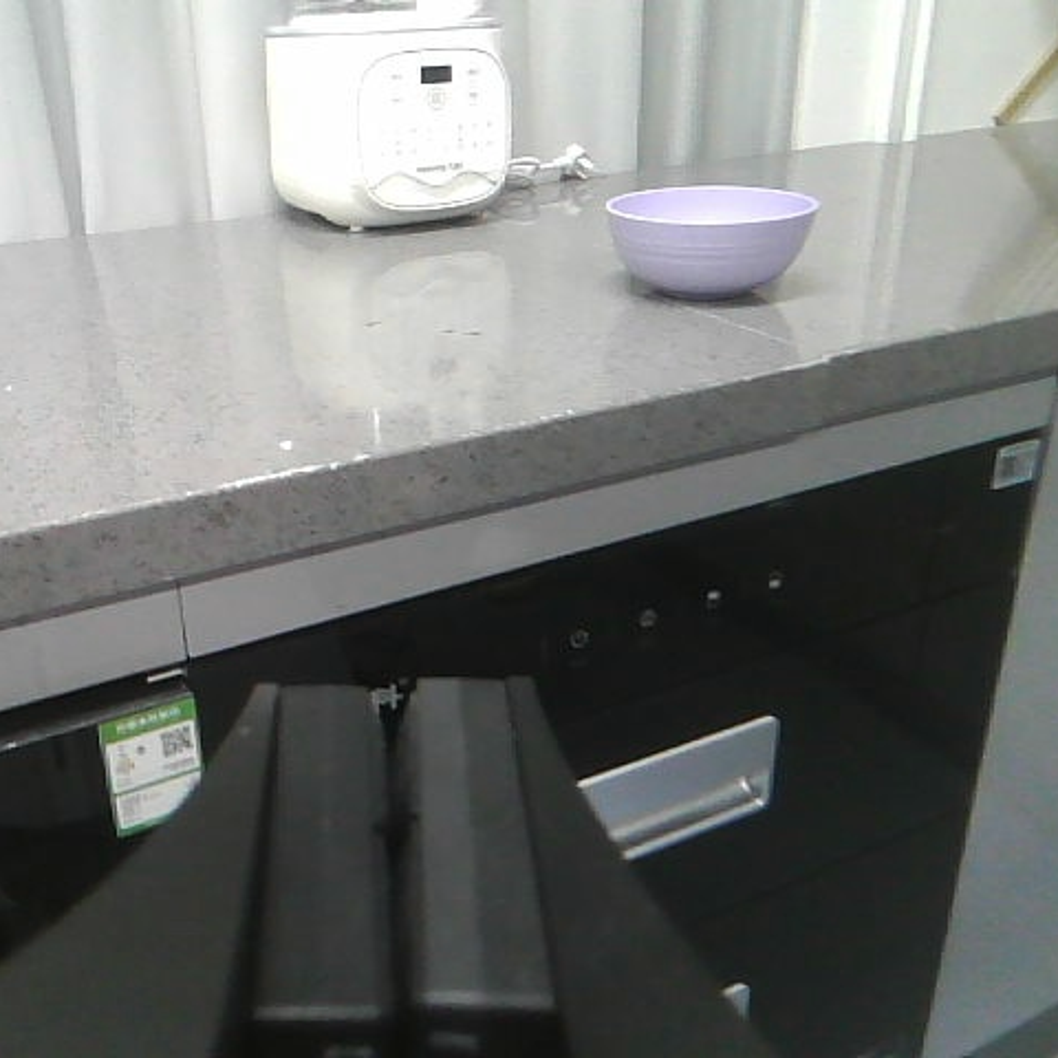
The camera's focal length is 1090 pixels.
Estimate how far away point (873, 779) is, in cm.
79.7
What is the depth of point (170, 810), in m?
0.540
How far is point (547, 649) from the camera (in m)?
0.622
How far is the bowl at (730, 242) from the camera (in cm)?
68.2
